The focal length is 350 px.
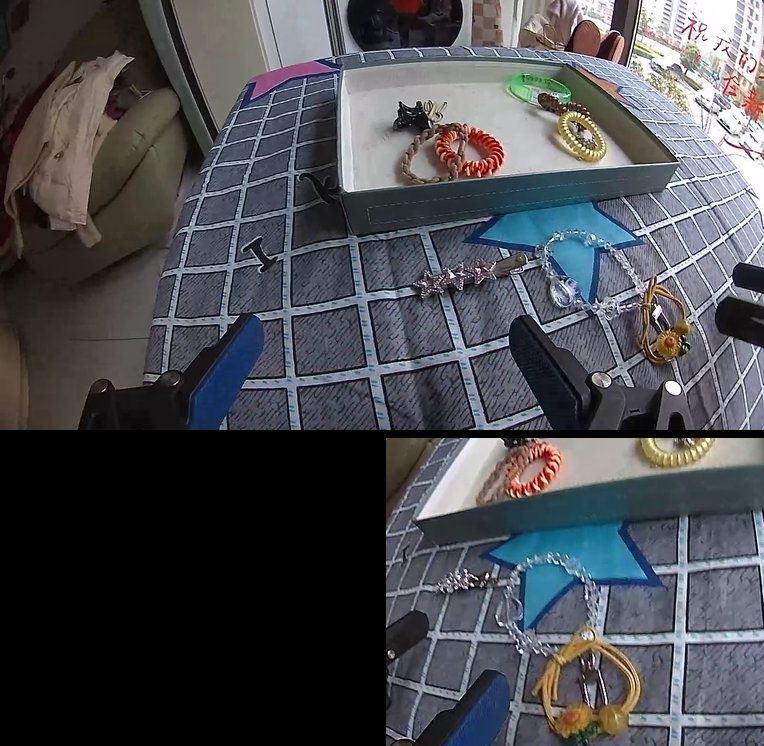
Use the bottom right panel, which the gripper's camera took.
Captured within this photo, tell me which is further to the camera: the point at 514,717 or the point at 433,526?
the point at 433,526

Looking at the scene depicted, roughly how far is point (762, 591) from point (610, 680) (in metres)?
0.09

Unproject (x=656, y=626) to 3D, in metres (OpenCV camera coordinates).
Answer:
(0.040, 0.017, 0.168)

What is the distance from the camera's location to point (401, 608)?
0.933ft

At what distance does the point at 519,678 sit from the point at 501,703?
83 mm

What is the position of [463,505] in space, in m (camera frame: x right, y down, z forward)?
(-0.108, -0.078, 0.313)

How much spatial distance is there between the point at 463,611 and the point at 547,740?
0.11 m

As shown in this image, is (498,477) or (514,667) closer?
(514,667)

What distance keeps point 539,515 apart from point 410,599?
146 millimetres

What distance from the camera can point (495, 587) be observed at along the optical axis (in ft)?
0.77

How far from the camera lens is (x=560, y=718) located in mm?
161

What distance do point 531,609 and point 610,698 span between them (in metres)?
0.08

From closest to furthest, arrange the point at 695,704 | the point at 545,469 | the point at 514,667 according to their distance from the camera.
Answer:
1. the point at 695,704
2. the point at 514,667
3. the point at 545,469

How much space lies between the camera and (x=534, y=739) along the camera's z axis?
16.7cm

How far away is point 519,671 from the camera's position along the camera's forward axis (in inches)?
7.58

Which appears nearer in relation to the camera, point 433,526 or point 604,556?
point 604,556

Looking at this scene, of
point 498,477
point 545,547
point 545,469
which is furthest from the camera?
point 498,477

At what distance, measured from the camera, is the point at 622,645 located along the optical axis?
0.17m

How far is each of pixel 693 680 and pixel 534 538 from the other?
14.6 centimetres

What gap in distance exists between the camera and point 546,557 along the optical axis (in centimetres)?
22.4

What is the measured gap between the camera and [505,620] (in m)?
0.21

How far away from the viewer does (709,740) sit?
0.426 feet

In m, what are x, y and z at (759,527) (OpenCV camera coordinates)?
(0.097, -0.034, 0.166)
